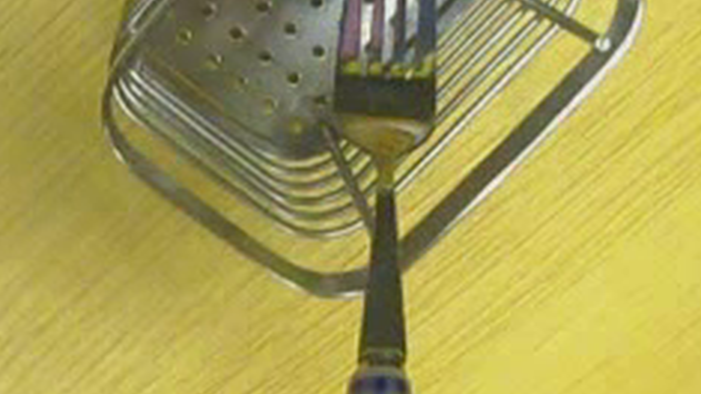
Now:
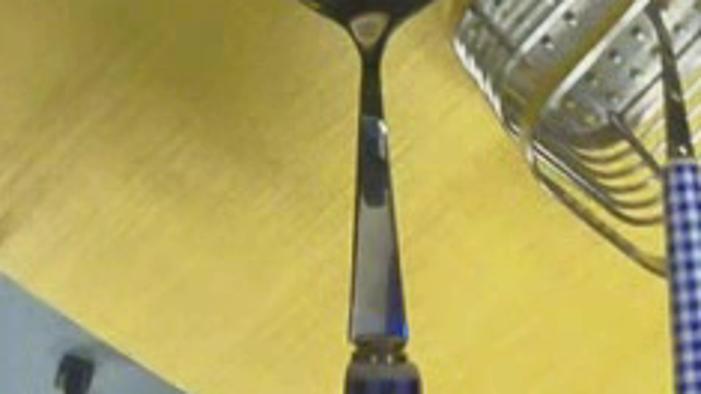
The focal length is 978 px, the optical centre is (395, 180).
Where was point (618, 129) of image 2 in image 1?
[319, 138]
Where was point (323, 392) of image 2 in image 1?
out of view
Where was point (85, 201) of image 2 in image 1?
out of view
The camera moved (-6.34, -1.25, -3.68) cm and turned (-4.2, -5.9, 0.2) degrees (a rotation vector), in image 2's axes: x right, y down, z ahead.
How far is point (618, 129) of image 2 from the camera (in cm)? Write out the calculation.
In image 1: (319, 138)
Lens distortion: too large to triangulate
Depth ≈ 31.4 cm
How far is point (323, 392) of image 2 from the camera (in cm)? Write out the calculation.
In image 1: out of view, so can't triangulate
Depth ≈ 36.9 cm
